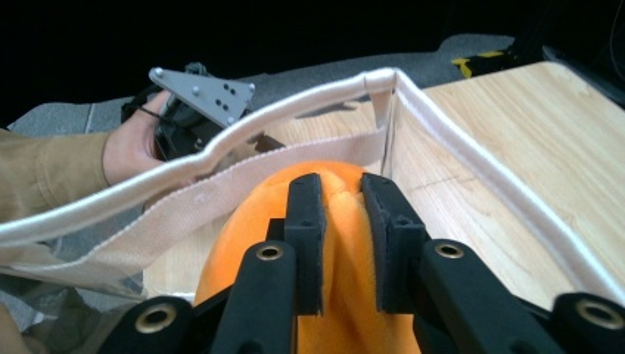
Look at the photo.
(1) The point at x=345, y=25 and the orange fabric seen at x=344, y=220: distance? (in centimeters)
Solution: Close to 132.4 centimeters.
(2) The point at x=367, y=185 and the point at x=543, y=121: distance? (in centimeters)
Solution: Close to 41.3 centimeters.
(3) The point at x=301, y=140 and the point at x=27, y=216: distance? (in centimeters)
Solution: Close to 29.0 centimeters.
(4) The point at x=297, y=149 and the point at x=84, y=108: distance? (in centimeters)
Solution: Close to 160.5 centimeters.
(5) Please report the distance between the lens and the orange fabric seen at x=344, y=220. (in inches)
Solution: Depth: 3.5 inches.
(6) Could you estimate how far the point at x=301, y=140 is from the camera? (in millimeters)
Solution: The point at x=301, y=140 sits about 409 millimeters away.
